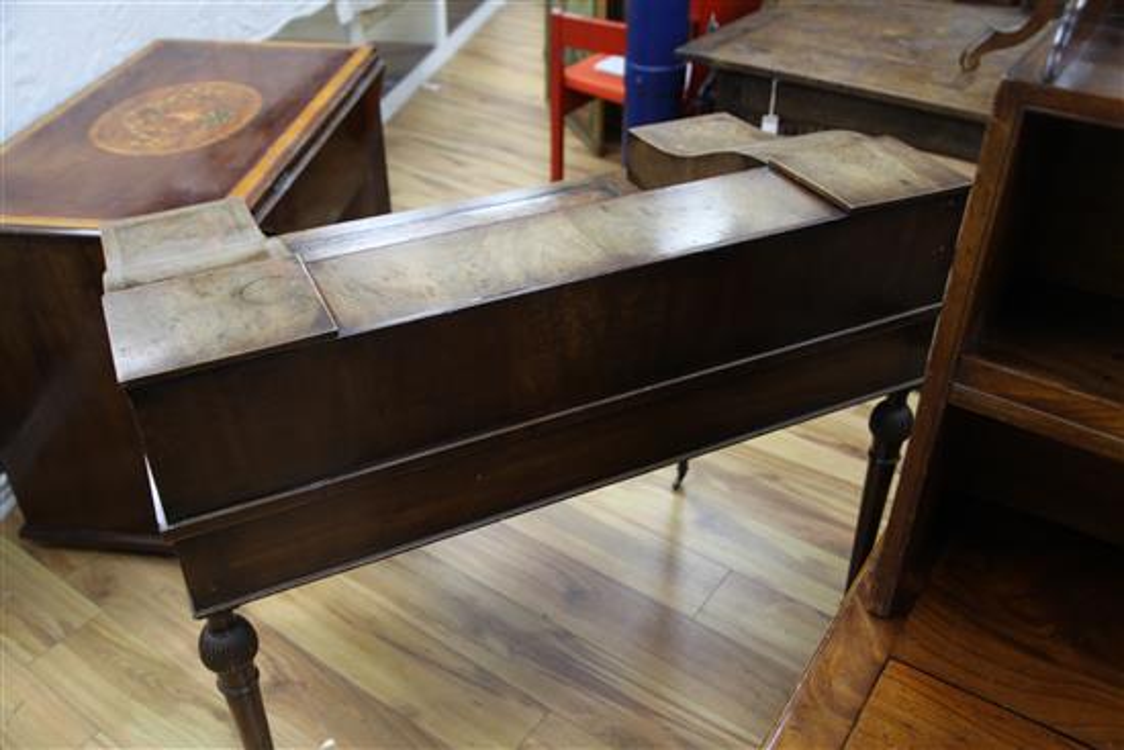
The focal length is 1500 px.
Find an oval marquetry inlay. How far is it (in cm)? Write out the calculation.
Position in the image: (176, 119)
Edge pixels: (90, 137), (260, 101)
Apparent size = √((260 - 90)² + (137 - 101)²) = 174 px
True size ≈ 35.8 cm
Distance from the camera = focal length × true size / apparent size = 1500 × 35.8 / 174 = 308.6 cm
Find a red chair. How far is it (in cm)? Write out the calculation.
Position in the image: (579, 72)
Edge pixels: (552, 180), (593, 19)
Apparent size = √((593 - 552)² + (180 - 19)²) = 166 px
True size ≈ 45.9 cm
Distance from the camera = focal length × true size / apparent size = 1500 × 45.9 / 166 = 414.8 cm
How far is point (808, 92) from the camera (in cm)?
322.8
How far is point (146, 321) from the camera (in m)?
2.098
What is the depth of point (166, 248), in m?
2.248
